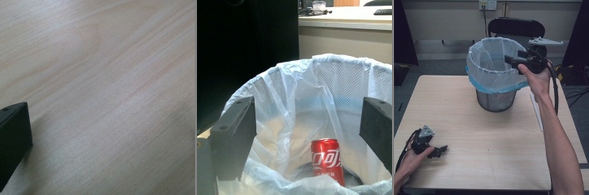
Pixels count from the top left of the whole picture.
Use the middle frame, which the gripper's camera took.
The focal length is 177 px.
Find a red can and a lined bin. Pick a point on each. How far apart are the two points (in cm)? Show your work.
Red can: pixel (328, 161), depth ≈ 33.4 cm
Lined bin: pixel (299, 81), depth ≈ 29.6 cm
Difference across the image ≈ 15.8 cm
Depth difference = 33.4 − 29.6 = 3.8 cm
Total distance = √(difference across the image² + depth difference²) = √(15.8² + 3.8²) = 16.3 cm
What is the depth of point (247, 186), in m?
0.125
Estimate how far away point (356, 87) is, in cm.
29.4
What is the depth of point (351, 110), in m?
0.321
